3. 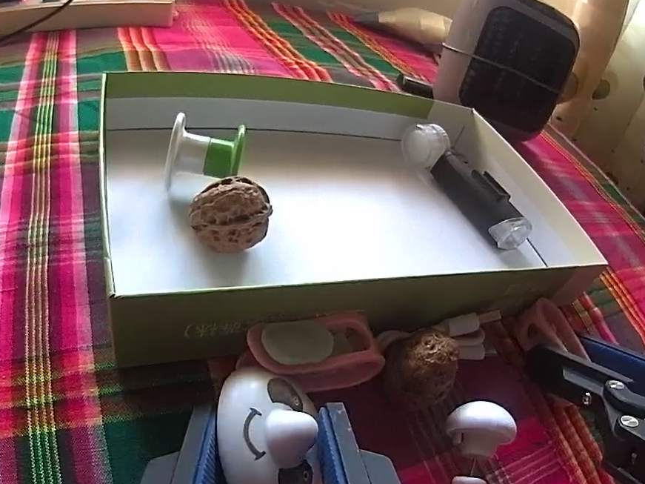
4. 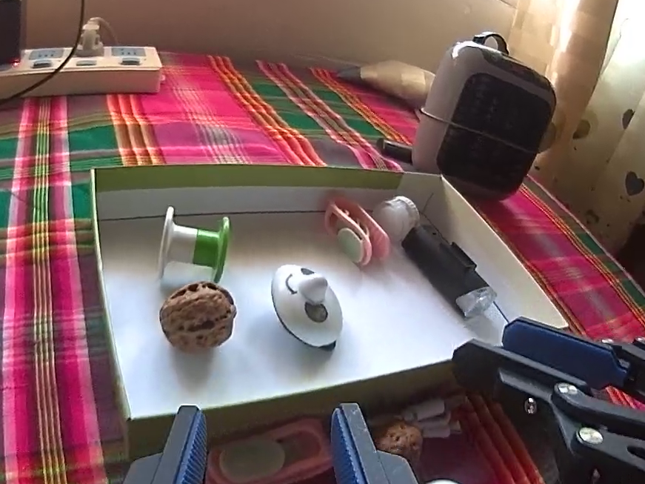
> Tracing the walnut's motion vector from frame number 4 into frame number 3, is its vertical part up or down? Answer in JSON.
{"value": "up"}
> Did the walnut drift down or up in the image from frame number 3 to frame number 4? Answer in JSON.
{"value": "down"}
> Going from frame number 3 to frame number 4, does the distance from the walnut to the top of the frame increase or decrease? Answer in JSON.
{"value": "increase"}
